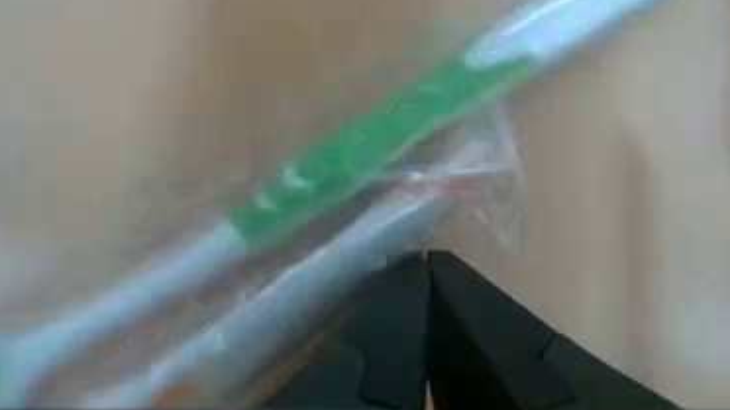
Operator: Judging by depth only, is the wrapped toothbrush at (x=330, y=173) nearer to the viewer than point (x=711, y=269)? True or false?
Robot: true
